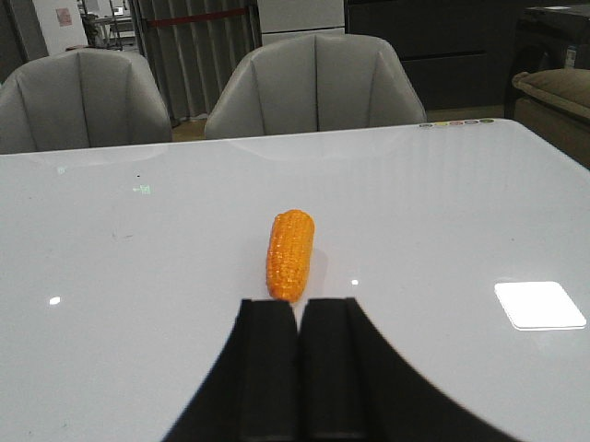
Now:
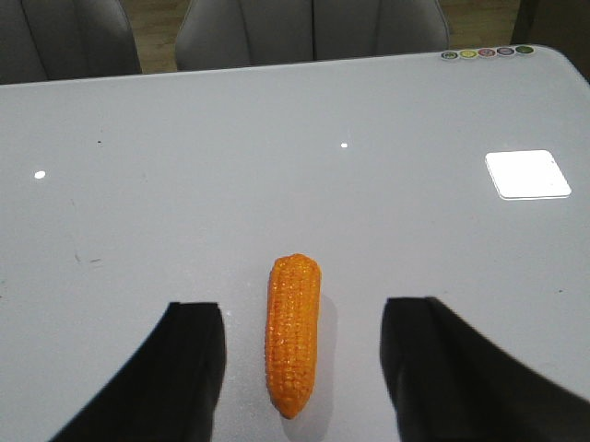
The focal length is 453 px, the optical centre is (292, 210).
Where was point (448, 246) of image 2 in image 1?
[421, 221]
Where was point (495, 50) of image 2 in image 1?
[463, 121]
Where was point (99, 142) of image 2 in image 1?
[138, 176]
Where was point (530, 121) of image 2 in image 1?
[490, 156]
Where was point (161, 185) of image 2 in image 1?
[187, 197]
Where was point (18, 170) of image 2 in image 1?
[70, 193]
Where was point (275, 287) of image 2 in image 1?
[276, 226]
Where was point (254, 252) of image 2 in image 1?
[261, 229]
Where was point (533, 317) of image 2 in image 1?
[490, 255]
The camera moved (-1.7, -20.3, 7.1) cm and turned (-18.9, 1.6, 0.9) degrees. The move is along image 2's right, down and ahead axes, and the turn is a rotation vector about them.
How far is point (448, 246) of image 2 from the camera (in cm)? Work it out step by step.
In image 1: (421, 221)
Lens distortion: small
With the camera's turn undone = (421, 221) rotated by (18.9, -1.6, -0.9) degrees = (412, 66)
Disparity in y = 66 - 246 = -180 px
Pixels from centre = 66 - 210 = -144 px
Depth = (focal length * move down - pixels from centre * move ahead) / disparity = (453 * (-20.3) - (-144) * 7.1) / (-180) = (-9195.9 - (-1022.4)) / (-180) = -8173.5 / (-180) = 45.4 cm
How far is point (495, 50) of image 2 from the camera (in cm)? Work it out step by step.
In image 1: (463, 121)
Lens distortion: small
With the camera's turn undone = (463, 121) rotated by (18.9, -1.6, -0.9) degrees = (467, -53)
Disparity in y = -53 - 50 = -103 px
Pixels from centre = -53 - 210 = -263 px
Depth = (focal length * move down - pixels from centre * move ahead) / disparity = (453 * (-20.3) - (-263) * 7.1) / (-103) = (-9195.9 - (-1867.3)) / (-103) = -7328.6 / (-103) = 71.2 cm
